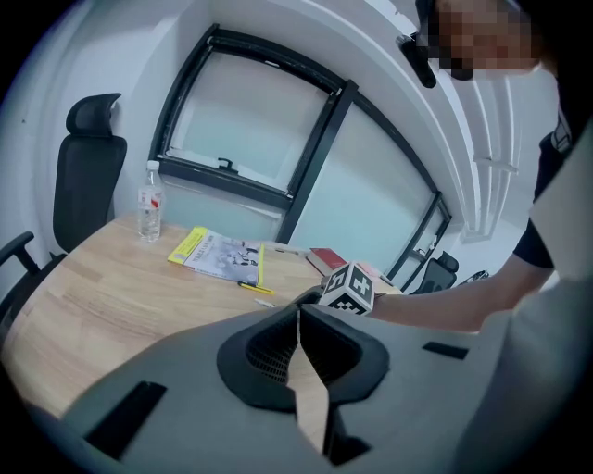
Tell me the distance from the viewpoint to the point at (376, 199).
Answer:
1.16 meters
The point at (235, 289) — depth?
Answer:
0.33 meters
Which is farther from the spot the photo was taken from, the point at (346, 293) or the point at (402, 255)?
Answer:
the point at (402, 255)
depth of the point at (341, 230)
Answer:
1.19 meters
